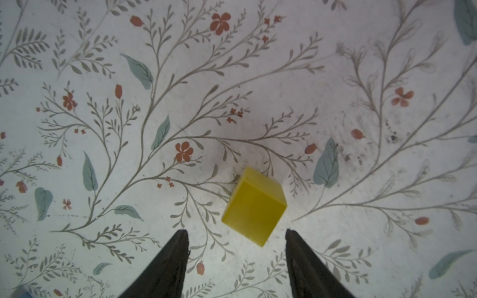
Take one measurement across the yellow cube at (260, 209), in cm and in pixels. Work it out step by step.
True size: about 3.1 cm
Edge pixels: (232, 193), (278, 220)
Size in pixels = sqrt((278 - 232)^2 + (220 - 193)^2) = 53 px
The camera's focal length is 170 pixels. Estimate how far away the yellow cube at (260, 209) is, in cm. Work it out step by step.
Distance from the camera = focal length * true size / size in pixels = 170 * 3.1 / 53 = 9.9 cm
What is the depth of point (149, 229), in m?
0.143
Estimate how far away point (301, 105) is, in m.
0.114
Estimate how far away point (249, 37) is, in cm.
11.4
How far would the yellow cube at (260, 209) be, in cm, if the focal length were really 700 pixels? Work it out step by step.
Distance from the camera = focal length * true size / size in pixels = 700 * 3.1 / 53 = 40.9 cm
